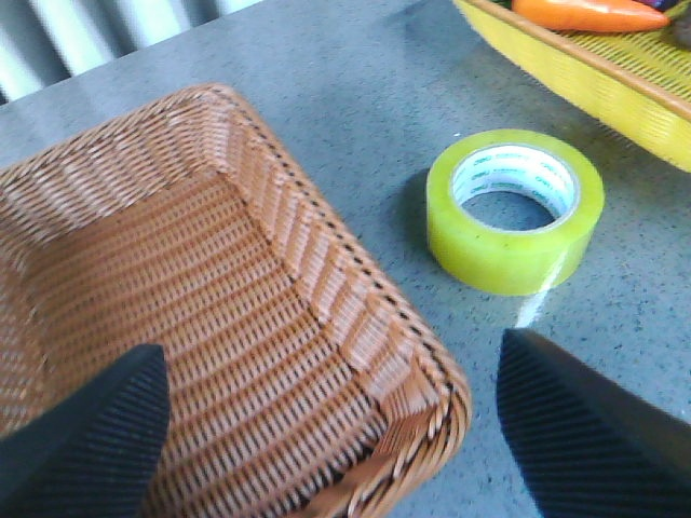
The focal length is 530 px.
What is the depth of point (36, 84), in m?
0.59
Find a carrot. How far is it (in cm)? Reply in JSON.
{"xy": [596, 16], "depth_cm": 47.9}
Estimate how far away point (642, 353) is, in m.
0.32
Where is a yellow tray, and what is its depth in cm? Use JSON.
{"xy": [629, 80], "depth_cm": 35.8}
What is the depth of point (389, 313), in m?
0.29
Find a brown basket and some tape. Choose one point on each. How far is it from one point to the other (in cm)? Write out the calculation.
Brown basket: at (168, 227), depth: about 41.3 cm
Tape: at (531, 164), depth: about 37.9 cm
Gap in the image plane: about 27.4 cm
Depth gap = 41.3 - 37.9 = 3.4 cm
Total distance = sqrt(gap in the image plane^2 + depth gap^2) = sqrt(27.4^2 + 3.4^2) = 27.6 cm
